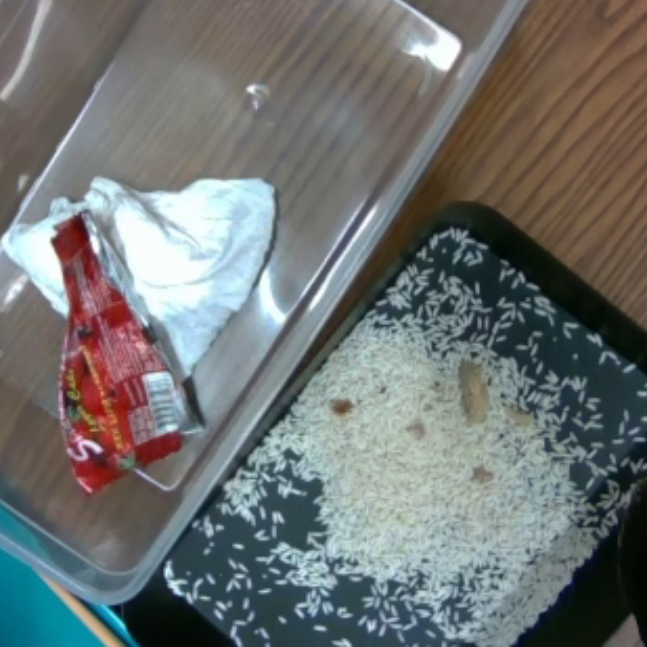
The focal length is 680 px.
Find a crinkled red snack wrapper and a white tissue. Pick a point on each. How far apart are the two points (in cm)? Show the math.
Crinkled red snack wrapper: pixel (124, 413), depth: about 34.2 cm
White tissue: pixel (189, 235), depth: about 34.7 cm
Offset in the image plane: about 9.5 cm
Depth offset = 34.7 - 34.2 = 0.5 cm
Distance = sqrt(offset in the image plane^2 + depth offset^2) = sqrt(9.5^2 + 0.5^2) = 9.5 cm
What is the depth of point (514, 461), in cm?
34.9
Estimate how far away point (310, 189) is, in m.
0.36
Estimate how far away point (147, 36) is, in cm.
37.2
